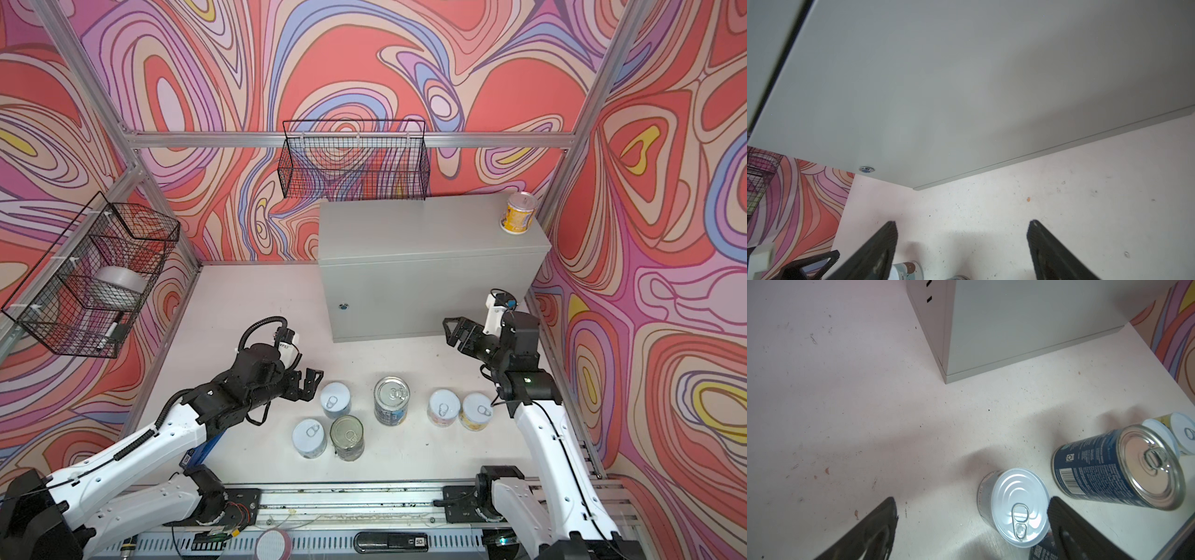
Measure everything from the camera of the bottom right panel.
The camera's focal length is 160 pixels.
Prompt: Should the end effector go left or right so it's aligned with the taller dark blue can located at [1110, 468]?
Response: Right.

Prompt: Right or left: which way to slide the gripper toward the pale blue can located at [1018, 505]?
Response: Right.

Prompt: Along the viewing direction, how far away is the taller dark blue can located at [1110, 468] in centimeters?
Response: 17.5 centimeters.

